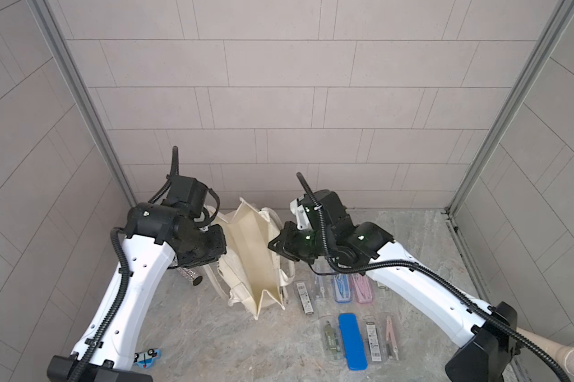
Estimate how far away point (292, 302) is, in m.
0.97
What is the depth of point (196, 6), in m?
0.77
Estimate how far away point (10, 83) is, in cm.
70.3
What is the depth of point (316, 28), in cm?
79.7
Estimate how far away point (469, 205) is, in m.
1.17
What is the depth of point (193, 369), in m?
0.85
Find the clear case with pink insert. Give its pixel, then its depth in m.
(392, 346), 0.881 m
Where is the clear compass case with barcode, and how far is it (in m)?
(373, 330), 0.903 m
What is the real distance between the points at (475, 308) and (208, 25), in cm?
82.5
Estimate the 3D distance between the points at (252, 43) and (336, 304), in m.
0.73
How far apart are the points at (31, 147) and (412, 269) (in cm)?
84.2
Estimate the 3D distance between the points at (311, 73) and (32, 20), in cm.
65.6
